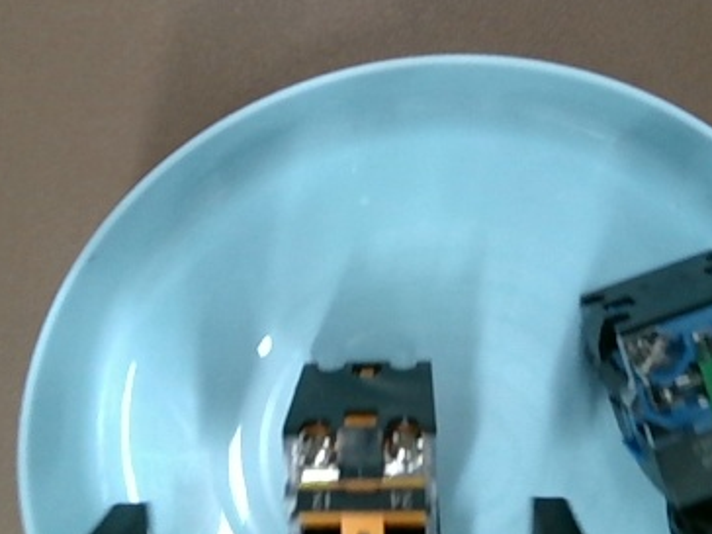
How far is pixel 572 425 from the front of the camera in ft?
0.59

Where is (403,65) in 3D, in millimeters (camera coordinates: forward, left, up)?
(141, -9, 38)

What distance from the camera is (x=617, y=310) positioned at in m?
0.15

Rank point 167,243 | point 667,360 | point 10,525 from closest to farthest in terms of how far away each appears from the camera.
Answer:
point 667,360 → point 167,243 → point 10,525

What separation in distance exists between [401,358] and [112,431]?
0.07m

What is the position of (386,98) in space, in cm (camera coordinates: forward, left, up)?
(15.3, -0.6, 3.4)

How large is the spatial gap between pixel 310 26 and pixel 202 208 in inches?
1.80

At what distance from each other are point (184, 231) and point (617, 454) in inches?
4.49

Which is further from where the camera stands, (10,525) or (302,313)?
(10,525)

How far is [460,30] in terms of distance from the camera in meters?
0.16

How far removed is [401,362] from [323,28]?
7.8cm

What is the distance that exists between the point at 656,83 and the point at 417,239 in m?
0.06

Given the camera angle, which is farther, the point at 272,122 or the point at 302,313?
the point at 302,313

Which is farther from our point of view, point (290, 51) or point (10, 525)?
point (10, 525)

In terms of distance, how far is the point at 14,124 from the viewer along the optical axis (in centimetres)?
17.1

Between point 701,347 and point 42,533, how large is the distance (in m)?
0.14

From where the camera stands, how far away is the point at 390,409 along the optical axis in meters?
0.15

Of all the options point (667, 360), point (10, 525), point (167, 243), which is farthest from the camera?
point (10, 525)

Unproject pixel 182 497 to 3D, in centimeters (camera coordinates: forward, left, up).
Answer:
(18.8, 4.2, -5.6)

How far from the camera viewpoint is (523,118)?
0.512 feet

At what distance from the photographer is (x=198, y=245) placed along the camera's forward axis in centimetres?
17.0

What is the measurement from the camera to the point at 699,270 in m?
0.16

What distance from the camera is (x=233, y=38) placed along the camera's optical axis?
164 mm
